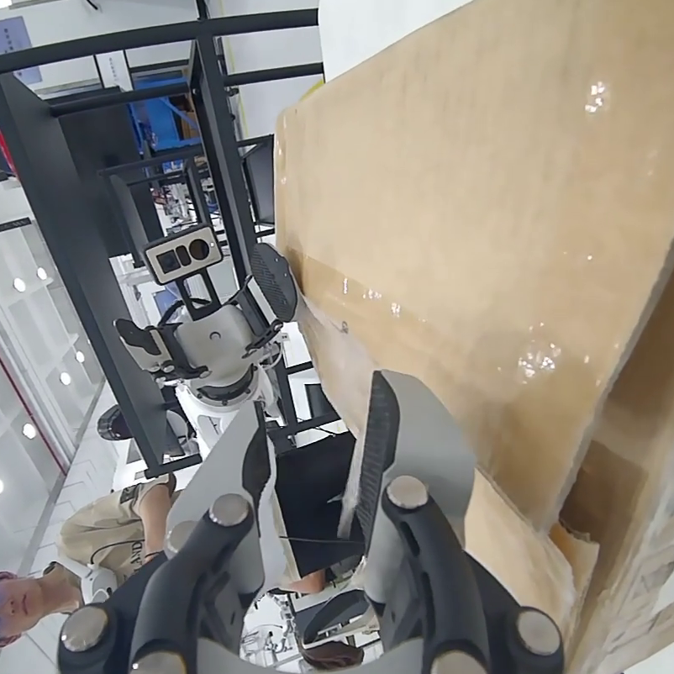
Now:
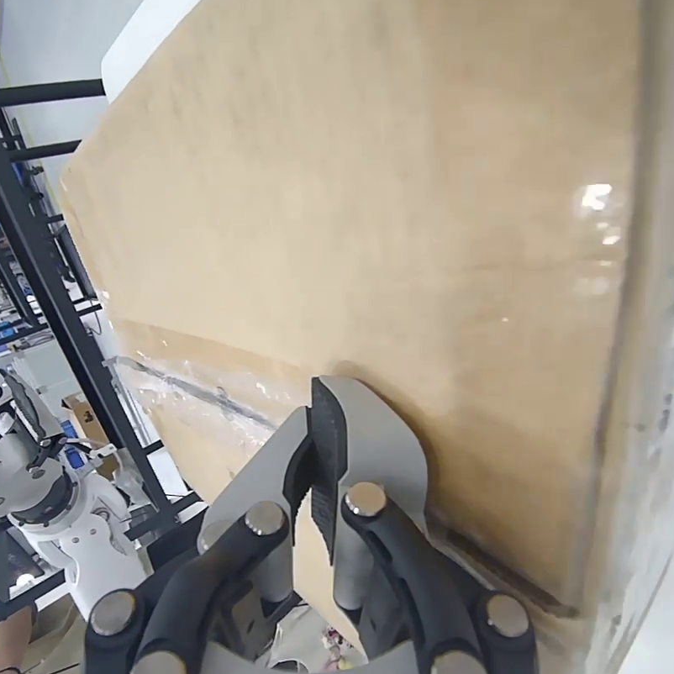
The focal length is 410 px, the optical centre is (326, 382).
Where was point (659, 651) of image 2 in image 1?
out of view
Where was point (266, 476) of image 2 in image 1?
moved
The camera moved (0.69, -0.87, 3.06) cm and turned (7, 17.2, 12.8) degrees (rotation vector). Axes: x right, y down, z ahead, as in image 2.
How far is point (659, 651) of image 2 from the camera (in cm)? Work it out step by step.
Same point in image 1: out of view, so can't triangulate
Depth by eye ≈ 25.0 cm
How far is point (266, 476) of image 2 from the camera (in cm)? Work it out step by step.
Same point in image 1: it moved, so can't triangulate
Depth by eye ≈ 9.7 cm
